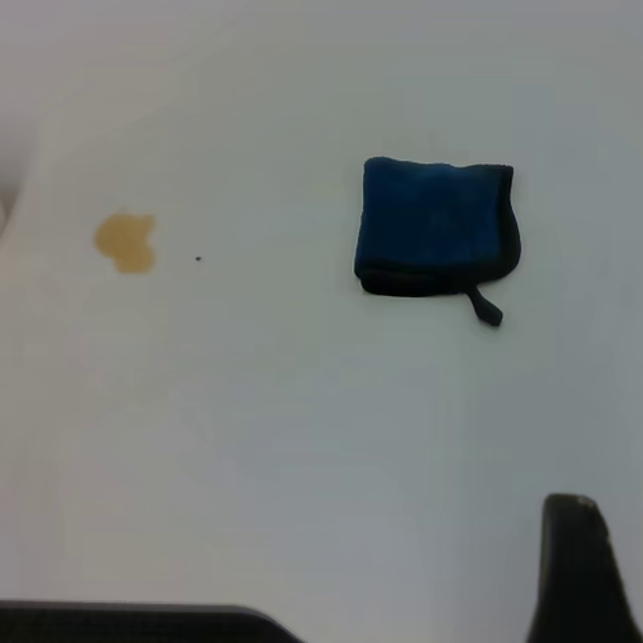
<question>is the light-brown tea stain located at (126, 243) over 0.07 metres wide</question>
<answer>no</answer>
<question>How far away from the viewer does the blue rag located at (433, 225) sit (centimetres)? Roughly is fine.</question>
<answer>58</answer>
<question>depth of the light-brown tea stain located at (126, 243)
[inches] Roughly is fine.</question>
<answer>24</answer>
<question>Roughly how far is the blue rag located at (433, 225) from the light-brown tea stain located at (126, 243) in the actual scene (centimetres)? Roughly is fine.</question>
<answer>22</answer>
